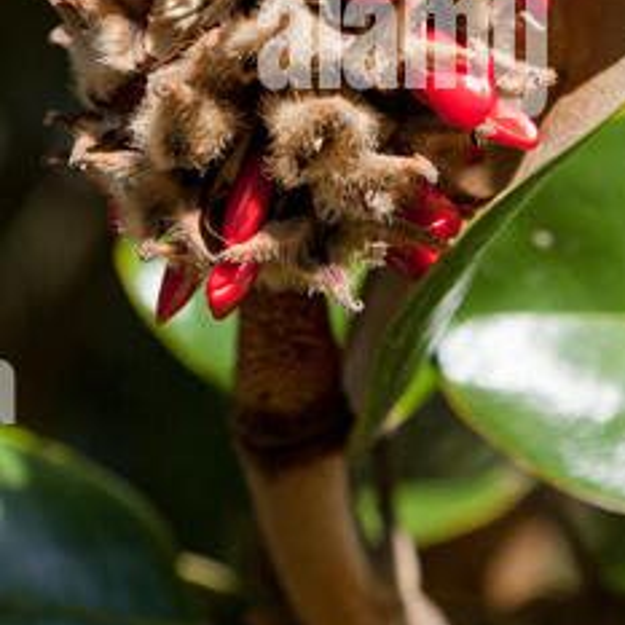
What's the grasp width for the red seed seen at column 457, row 87? Use m. A rough figure will do. Answer in a sentence.

To grasp the red seed seen at column 457, row 87, the gripper must open about 0.01 meters.

Judging from the image, how far is the thick stalk seen at column 307, row 476 from the red seed seen at column 457, row 87? Use m. A rough figure will do. Answer in a sentence.

distance from the thick stalk seen at column 307, row 476 to the red seed seen at column 457, row 87 is roughly 0.07 meters

Find the distance between the thick stalk and the camera. Use m. A rough figure will do. Answer in a sentence.

Seen from the camera, the thick stalk lies at a depth of 0.33 meters.

